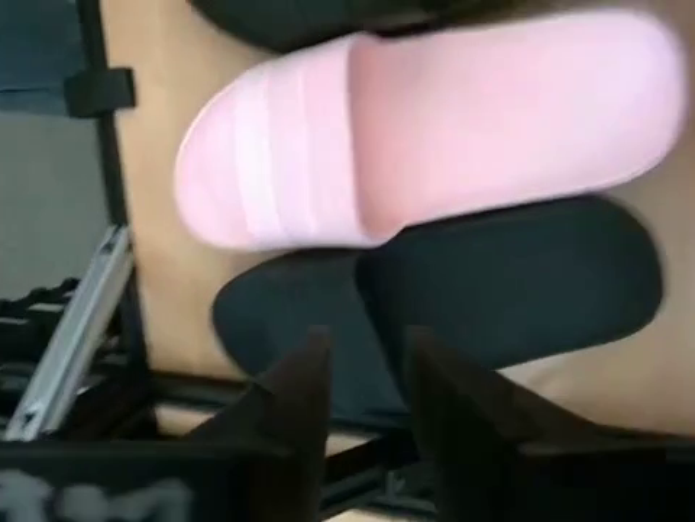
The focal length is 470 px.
To tow the black slide at pixel (529,282) farther from the pink slide at pixel (371,137), which way should the robot drag it, left or right?
Answer: Right.
If an outpainting tool extended the scene outward past the black slide at pixel (529,282), away from the pink slide at pixel (371,137), which border would grow, left or right?
Answer: Right.
